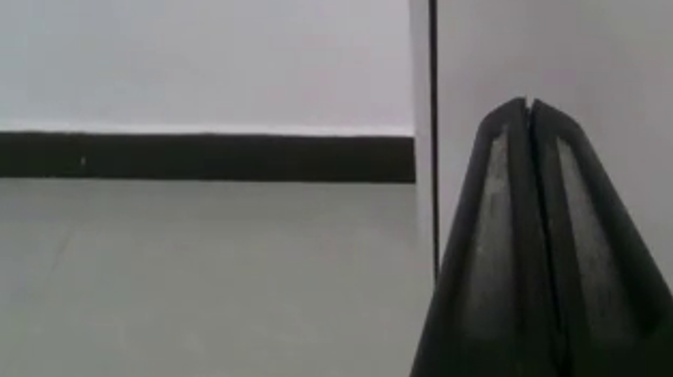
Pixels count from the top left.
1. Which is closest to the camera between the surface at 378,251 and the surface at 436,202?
surface at 436,202
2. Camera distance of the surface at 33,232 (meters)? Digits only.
0.727
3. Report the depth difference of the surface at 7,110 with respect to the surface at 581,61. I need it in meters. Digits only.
0.408
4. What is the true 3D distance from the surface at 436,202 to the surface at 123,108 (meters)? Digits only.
0.399
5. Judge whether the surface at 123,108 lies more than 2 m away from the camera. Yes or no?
No.
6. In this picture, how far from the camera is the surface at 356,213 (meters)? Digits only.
0.690
